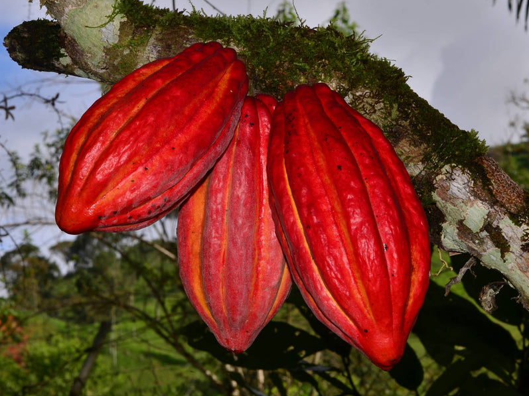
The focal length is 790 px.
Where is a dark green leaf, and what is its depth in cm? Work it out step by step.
Pixel: (262, 349)
Opposite edges: (178, 333), (323, 349)
Apparent size = √((323 − 178)² + (349 − 333)²) = 146 px
Physical size ≈ 15.1 cm
Distance = focal length × physical size ÷ apparent size = 790 × 15.1 ÷ 146 = 81.7 cm
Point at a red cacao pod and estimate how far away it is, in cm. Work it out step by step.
Pixel: (347, 221)
Opposite edges: (303, 85), (395, 362)
Apparent size = √((395 − 303)² + (362 − 85)²) = 292 px
Physical size ≈ 19.1 cm
Distance = focal length × physical size ÷ apparent size = 790 × 19.1 ÷ 292 = 51.7 cm
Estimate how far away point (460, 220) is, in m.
0.56
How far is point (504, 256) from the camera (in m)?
0.56
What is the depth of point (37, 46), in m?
0.58
